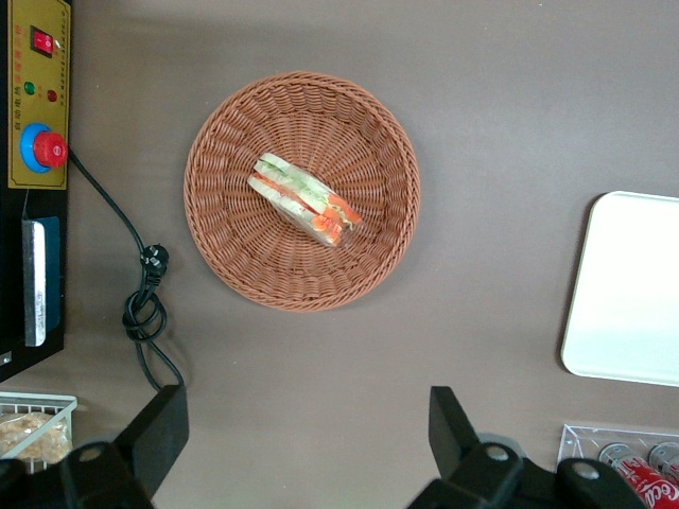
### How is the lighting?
Even and soft, with faint shadows

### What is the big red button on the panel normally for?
Stopping a machine in an emergency

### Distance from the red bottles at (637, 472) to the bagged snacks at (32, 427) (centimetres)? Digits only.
84.9

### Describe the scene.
A grey surface is seen from above, with a round wicker basket holding a wrapped item of food near the middle. A yellow panel with a red button and a black cable are on the left, and a plain white tray is on the right. Dark gripper parts and two smaller containers appear along the bottom.

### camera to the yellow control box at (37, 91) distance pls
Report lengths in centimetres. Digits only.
47.9

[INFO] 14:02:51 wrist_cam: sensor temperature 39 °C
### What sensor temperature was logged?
The logged sensor temperature was 39 °C.

